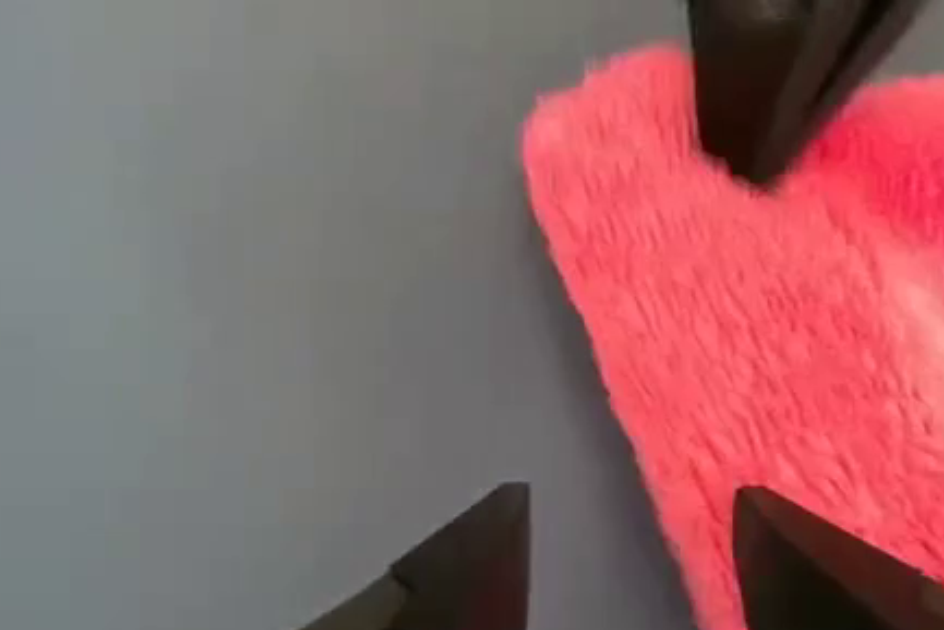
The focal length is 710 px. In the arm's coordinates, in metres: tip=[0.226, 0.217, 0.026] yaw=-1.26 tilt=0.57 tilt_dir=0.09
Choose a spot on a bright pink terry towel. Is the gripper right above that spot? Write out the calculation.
Bright pink terry towel: pixel (836, 319)
Spot straight below the gripper: (585, 519)
Error right in the picture ≈ 0.048 m
Error up in the picture ≈ 0.040 m
Picture right, in the arm's axes = (cos(yaw), sin(yaw)) = (cos(-1.26), sin(-1.26)) = (0.306, -0.952)
Picture up, in the arm's axes = (-sin(yaw), cos(yaw)) = (0.952, 0.306)
Move = error right × picture right + error up × picture up = 0.048 × (0.306, -0.952) + 0.040 × (0.952, 0.306) = (0.053, -0.033) m
Goal = tip + move = (0.226, 0.217) + (0.053, -0.033) = (0.279, 0.184) m
Distance to move = √(0.053² + (-0.033)²) = 0.062 m
Lined up (within 0.02 m)? 0.062 ≥ 0.02, so no
